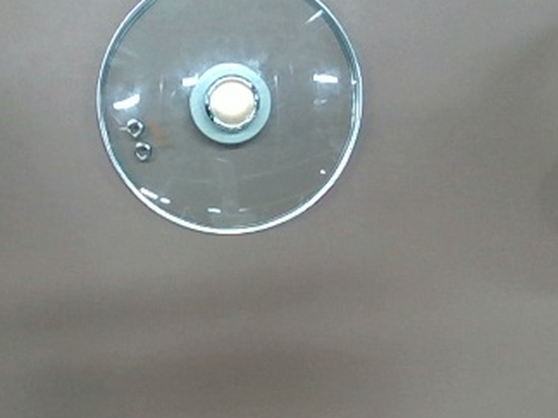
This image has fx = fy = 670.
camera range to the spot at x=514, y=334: 66.5 cm
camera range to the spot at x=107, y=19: 58.0 cm
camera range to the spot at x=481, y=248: 65.1 cm
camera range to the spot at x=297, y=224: 62.5 cm
